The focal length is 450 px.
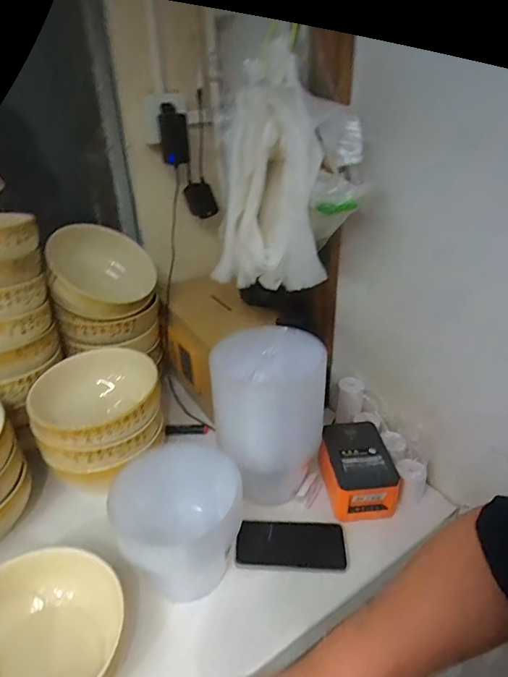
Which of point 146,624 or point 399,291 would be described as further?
point 399,291

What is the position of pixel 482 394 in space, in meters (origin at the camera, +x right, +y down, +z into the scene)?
(0.312, 0.077, 0.609)

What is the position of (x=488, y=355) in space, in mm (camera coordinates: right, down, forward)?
(291, 21, 554)

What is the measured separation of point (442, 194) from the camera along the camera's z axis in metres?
0.47

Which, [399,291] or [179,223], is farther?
[179,223]

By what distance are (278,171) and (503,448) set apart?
506 millimetres

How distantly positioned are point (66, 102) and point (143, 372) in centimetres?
82.6

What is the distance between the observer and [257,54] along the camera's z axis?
650 mm

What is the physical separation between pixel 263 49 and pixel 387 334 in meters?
0.48

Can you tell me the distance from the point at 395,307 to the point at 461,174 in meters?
0.34

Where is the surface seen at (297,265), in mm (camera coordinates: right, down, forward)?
(64, -108, 657)

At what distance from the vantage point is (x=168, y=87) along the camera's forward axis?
856 mm

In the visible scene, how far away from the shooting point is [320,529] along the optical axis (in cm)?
68.6

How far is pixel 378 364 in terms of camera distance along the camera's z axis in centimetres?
82.4

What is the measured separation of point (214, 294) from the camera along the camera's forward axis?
0.96m

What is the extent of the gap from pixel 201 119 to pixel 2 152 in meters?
1.47

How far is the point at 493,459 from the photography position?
0.67 metres

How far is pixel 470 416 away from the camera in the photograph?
25.53 inches

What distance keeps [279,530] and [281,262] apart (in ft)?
1.34

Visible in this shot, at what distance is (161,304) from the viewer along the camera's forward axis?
38.28 inches

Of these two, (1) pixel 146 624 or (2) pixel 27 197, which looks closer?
(1) pixel 146 624

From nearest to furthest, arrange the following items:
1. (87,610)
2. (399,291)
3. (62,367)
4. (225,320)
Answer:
(87,610) < (399,291) < (62,367) < (225,320)

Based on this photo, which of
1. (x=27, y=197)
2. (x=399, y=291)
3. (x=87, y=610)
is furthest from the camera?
(x=27, y=197)
